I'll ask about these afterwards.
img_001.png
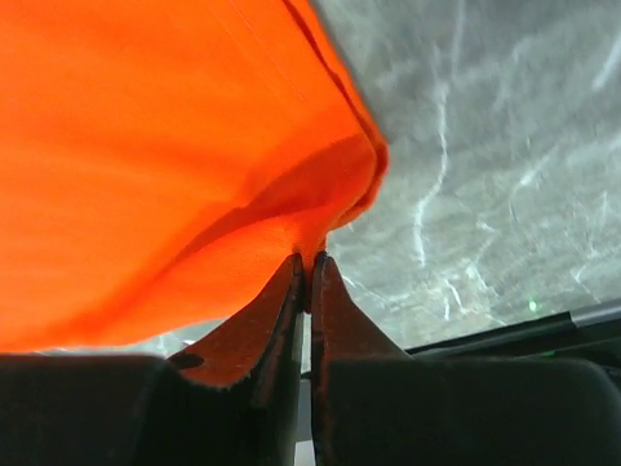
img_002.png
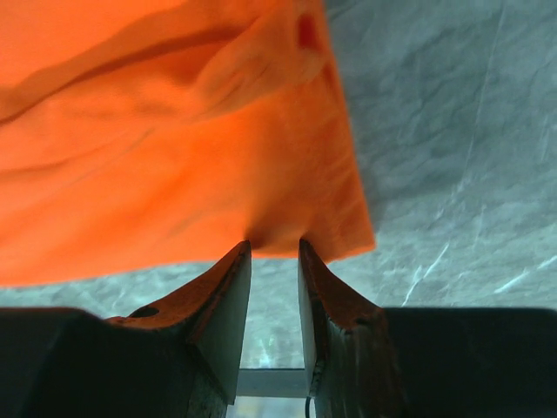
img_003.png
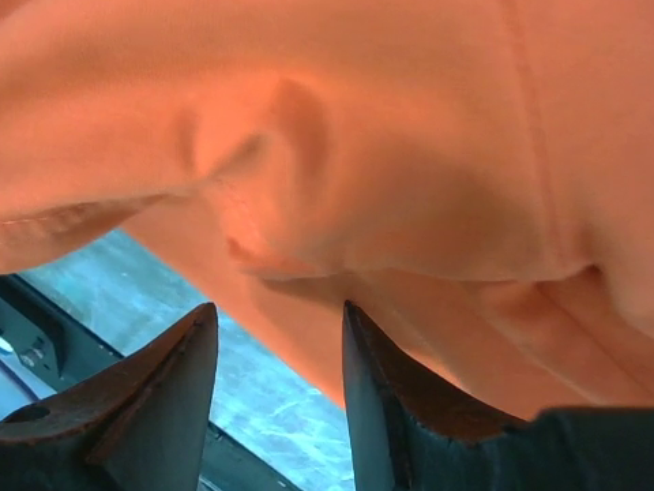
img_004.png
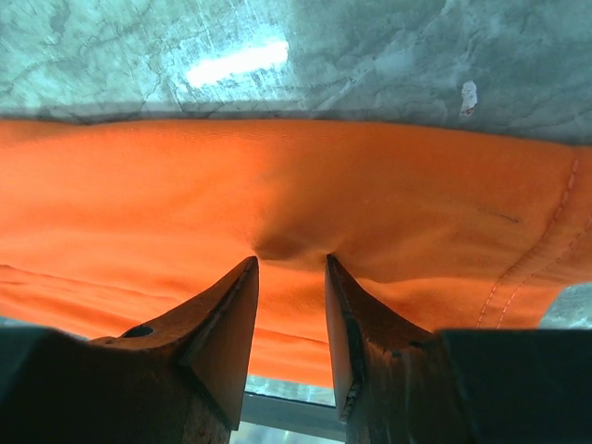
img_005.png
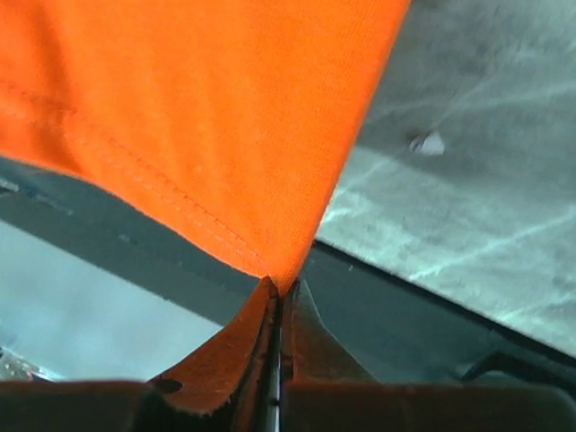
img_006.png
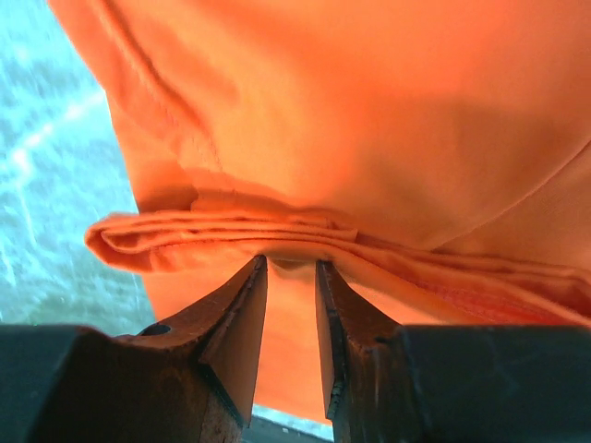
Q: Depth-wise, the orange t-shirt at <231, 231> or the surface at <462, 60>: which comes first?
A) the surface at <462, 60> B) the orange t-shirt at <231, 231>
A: A
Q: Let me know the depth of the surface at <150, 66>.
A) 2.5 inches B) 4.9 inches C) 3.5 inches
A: B
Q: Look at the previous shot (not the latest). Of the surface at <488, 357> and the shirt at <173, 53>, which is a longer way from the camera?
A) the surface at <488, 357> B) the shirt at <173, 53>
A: A
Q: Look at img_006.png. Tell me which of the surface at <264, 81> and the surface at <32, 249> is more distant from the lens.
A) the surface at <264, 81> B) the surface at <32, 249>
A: B
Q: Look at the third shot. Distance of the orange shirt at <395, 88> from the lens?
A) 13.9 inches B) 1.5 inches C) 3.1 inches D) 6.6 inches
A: C
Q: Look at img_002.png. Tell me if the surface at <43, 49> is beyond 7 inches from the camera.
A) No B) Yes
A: A
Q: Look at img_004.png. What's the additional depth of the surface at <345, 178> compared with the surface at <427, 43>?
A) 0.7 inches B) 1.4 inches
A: B
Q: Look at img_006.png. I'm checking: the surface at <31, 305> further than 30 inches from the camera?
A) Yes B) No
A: B
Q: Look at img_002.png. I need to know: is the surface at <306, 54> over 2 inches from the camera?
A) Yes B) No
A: A
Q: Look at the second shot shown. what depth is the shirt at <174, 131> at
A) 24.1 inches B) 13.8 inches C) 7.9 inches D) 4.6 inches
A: D
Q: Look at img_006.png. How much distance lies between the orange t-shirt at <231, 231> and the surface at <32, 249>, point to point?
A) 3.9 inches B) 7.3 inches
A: B
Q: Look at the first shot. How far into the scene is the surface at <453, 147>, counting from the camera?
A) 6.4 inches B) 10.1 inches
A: A
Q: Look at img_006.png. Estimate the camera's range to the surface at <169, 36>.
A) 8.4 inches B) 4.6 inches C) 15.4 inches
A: B
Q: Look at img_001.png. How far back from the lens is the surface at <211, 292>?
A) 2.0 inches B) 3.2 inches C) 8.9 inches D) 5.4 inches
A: C
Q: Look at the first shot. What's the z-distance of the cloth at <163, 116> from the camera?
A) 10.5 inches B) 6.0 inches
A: B
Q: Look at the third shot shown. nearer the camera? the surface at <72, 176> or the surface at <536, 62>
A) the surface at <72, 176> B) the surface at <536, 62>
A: B
